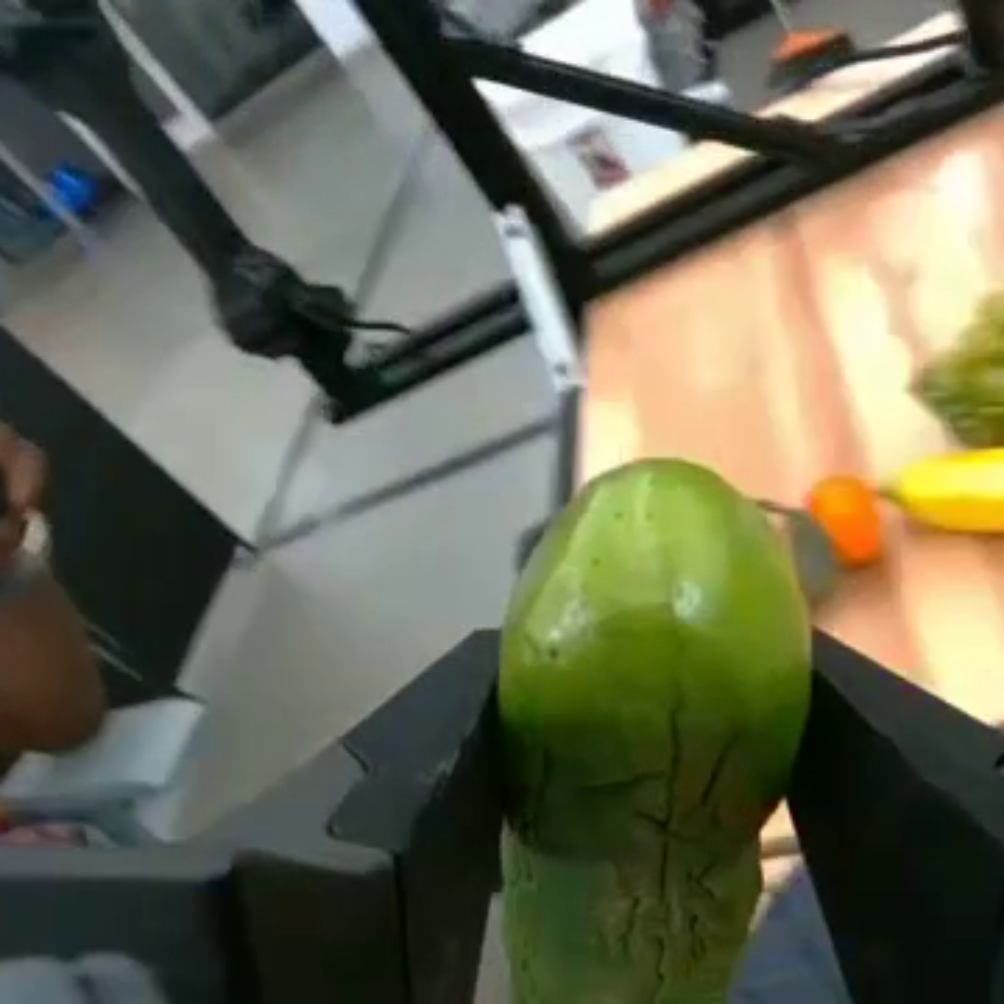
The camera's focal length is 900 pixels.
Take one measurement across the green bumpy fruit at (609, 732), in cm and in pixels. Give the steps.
True span ≈ 2.9 cm
Edge pixels: (503, 732), (801, 732)
Span in the image = 801 − 503 = 298 px
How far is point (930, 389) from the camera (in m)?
0.412
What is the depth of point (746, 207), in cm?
69.5
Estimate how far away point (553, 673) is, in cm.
8.3
